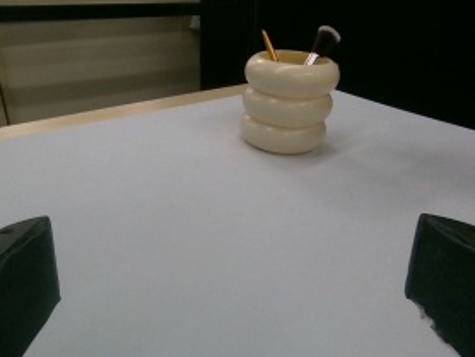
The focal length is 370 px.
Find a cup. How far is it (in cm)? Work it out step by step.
Location: (286, 96)
Endpoints: (243, 98), (331, 104)
Size in the image = sqrt((331 - 243)**2 + (104 - 98)**2) = 88 px
True size ~ 9.8 cm
Distance = focal length * true size / size in the image = 370 * 9.8 / 88 = 41.2 cm
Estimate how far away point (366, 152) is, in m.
0.442
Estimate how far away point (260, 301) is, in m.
0.237
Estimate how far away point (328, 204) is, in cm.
34.0
